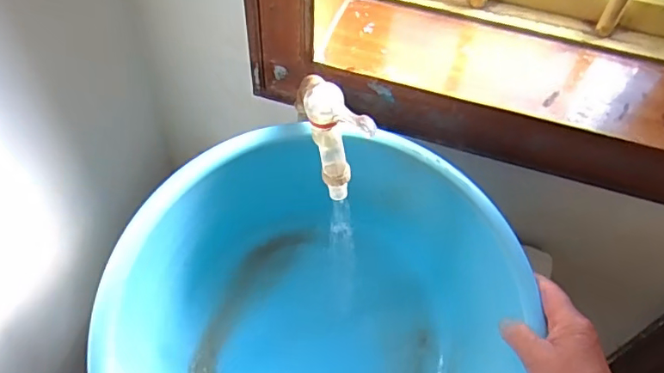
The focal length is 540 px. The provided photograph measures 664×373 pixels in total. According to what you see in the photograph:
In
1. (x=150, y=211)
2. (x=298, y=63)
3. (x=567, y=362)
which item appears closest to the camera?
(x=567, y=362)

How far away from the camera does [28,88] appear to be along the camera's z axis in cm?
47.2

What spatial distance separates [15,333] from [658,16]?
712 mm

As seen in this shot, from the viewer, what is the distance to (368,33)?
547mm

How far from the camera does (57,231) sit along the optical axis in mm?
553

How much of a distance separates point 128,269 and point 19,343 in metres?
0.190

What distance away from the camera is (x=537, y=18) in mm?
563

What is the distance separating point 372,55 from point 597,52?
227mm

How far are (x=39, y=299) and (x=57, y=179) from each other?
4.95 inches

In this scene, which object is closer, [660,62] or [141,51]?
[660,62]

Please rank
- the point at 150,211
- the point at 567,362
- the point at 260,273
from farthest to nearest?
the point at 260,273, the point at 150,211, the point at 567,362

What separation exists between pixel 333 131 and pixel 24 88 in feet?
0.900

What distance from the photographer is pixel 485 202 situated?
489 mm

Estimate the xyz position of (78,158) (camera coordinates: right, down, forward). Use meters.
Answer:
(-0.266, -0.029, 0.563)

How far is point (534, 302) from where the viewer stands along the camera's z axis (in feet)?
1.509

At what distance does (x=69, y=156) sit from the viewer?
0.546 m

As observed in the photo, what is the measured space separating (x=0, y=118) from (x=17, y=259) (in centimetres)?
14.1

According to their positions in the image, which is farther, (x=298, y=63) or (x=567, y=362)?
(x=298, y=63)

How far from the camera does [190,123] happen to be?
0.715 metres

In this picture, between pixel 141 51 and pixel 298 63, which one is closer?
pixel 298 63

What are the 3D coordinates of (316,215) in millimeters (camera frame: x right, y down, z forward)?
(-18, 32, 600)

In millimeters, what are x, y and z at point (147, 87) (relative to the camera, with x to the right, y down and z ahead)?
(-222, -120, 644)

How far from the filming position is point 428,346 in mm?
568
